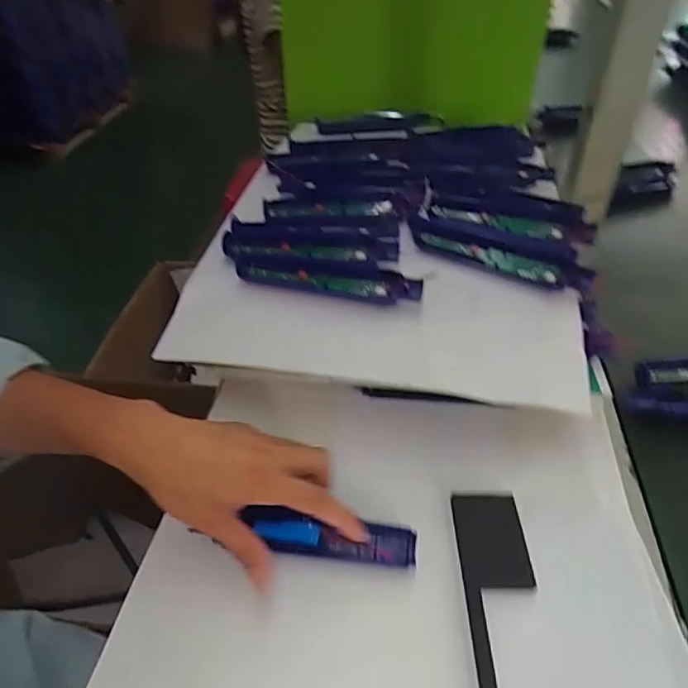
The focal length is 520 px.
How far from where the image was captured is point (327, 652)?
0.37 metres

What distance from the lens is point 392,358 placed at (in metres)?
0.48

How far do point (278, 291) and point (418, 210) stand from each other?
194mm

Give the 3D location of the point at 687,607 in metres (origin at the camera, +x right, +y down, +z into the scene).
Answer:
(0.359, 0.275, 0.546)

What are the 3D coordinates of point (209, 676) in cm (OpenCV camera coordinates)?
(-9.5, 23.4, 36.8)

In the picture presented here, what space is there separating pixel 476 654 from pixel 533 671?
3.8 cm

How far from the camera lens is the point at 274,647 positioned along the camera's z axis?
14.68 inches

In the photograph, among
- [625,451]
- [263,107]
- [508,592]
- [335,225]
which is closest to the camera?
[508,592]

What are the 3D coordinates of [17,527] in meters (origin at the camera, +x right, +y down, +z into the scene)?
(-0.667, 0.376, 1.068)

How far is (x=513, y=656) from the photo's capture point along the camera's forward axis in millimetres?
357

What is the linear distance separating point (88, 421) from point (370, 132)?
60.6 cm

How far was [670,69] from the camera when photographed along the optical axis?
1286mm

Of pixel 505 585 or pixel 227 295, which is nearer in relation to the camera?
pixel 505 585

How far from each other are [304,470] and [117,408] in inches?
5.52

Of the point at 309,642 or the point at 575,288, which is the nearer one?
the point at 309,642

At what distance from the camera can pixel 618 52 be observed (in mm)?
442

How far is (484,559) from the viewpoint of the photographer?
1.280ft

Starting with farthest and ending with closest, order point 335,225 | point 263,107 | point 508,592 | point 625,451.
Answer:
point 263,107
point 335,225
point 625,451
point 508,592

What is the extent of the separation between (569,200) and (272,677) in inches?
21.31

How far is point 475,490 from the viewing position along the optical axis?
43.2 centimetres

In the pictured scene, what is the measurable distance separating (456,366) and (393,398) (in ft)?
0.23

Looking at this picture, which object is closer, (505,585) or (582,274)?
(505,585)

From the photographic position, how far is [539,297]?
0.48 meters
